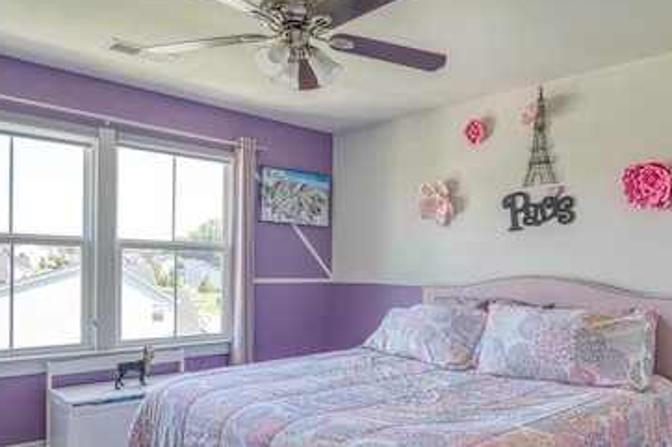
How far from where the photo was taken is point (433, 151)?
4269 millimetres

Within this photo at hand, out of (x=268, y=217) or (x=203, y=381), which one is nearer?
(x=203, y=381)

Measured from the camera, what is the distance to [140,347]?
413cm

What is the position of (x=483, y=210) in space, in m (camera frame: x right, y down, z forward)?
(1.08, -0.09, 3.85)

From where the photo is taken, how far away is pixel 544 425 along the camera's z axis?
6.15 feet

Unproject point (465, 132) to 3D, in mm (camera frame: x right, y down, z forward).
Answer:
(971, -667, 3986)

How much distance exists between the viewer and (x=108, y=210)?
4.07m

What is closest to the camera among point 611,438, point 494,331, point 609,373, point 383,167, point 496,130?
point 611,438

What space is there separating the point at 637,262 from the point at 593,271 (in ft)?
0.92

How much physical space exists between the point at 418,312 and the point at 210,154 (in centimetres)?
211

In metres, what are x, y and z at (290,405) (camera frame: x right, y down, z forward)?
(-0.18, 0.75, 2.23)

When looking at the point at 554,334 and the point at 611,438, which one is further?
the point at 554,334

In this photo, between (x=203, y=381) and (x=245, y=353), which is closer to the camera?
(x=203, y=381)

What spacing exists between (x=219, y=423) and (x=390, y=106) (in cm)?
280

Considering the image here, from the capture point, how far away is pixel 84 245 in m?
4.02

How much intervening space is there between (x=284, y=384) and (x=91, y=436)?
5.19 ft

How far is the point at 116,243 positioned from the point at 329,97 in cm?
182

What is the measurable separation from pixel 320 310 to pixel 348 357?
1.71m

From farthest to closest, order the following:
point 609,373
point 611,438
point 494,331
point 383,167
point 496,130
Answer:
point 383,167 → point 496,130 → point 494,331 → point 609,373 → point 611,438

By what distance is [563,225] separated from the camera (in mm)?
3344

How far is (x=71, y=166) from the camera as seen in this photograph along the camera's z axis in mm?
4061

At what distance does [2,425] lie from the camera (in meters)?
3.64

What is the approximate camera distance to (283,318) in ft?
15.7
